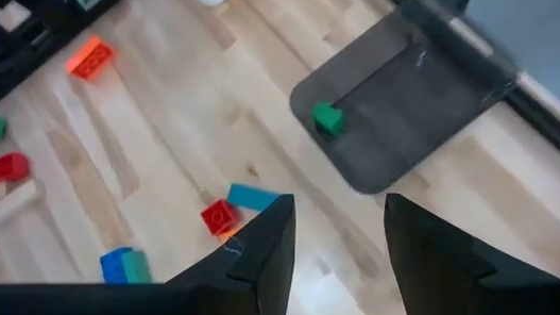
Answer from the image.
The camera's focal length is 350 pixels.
<question>Estimate the red cube at (x=221, y=215)'s real width, not how big it looks in the image. In centimeters, please. Reply in plain English.</question>
<answer>Around 3.8 centimetres, I'd say.</answer>
